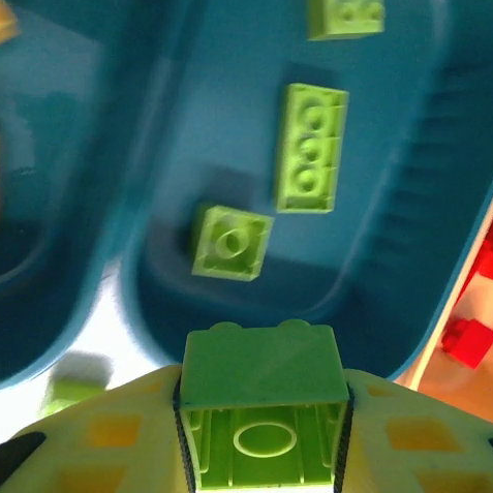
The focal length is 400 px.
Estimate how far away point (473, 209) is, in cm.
20.5
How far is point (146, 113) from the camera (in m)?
0.125
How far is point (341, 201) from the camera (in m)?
0.240
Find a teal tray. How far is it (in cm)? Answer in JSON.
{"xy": [441, 87], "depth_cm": 23.7}
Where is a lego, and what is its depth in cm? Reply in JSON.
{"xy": [315, 110], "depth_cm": 20.7}
